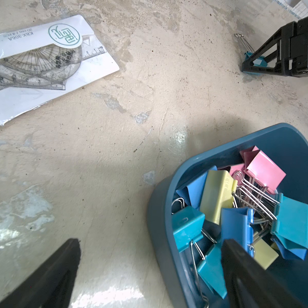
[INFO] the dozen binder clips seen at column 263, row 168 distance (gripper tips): 0.183 m
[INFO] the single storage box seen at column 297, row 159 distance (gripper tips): 0.238 m
